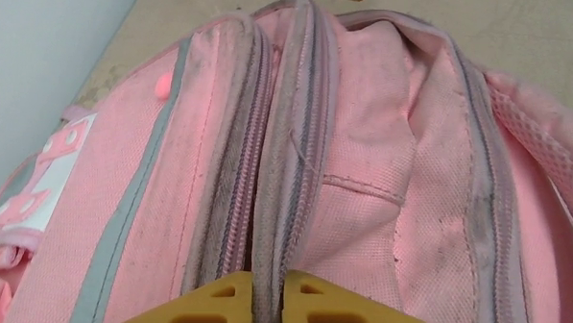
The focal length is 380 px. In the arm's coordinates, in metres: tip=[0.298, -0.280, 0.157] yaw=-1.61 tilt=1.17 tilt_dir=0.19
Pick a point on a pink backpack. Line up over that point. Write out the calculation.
Pink backpack: pixel (341, 149)
Going straight down, the gripper lands at: (270, 293)
Error right in the image ≈ 0.020 m
Error up in the image ≈ 0.046 m
Image right, in the arm's axes = (cos(yaw), sin(yaw)) = (cos(-1.61), sin(-1.61)) = (-0.039, -0.999)
Image up, in the arm's axes = (-sin(yaw), cos(yaw)) = (0.999, -0.039)
Move = error right × image right + error up × image up = 0.020 × (-0.039, -0.999) + 0.046 × (0.999, -0.039) = (0.045, -0.022) m
Target = tip + move = (0.298, -0.280) + (0.045, -0.022) = (0.343, -0.302) m
Length of the move = √(0.045² + (-0.022)²) = 0.050 m
Lined up already (within 0.02 m)? 0.050 ≥ 0.02, so no
